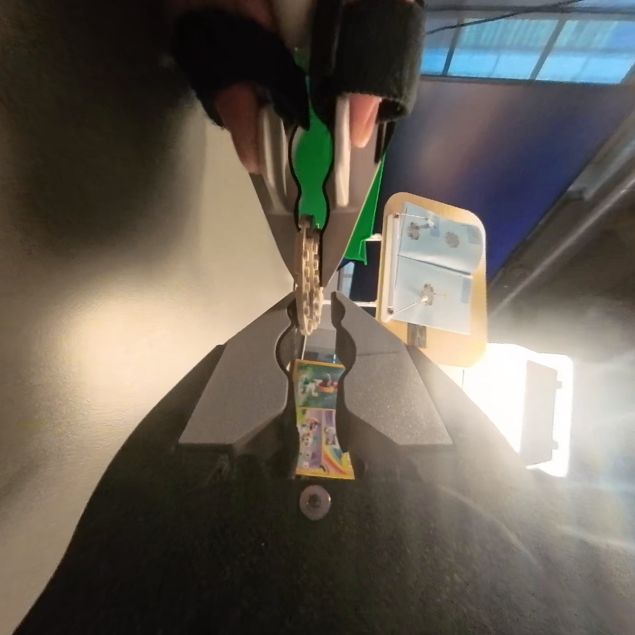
Query: Checking: how far is the surface at x=143, y=33 from the surface at x=417, y=435, in cm?
Result: About 15.4 cm.
Query: which of the surface at x=116, y=239 and the surface at x=605, y=216 does the camera see from farther away
Result: The surface at x=605, y=216.
Query: Is the distance from the camera to the surface at x=159, y=416 greater than the distance to the surface at x=342, y=213?
Result: No.
Query: What distance separates the surface at x=342, y=213 from the surface at x=116, y=239, in cm?
Result: About 9.1 cm.
Query: How far is the surface at x=143, y=33 from me, looking through this camera, in cm?
Result: About 9.1 cm.
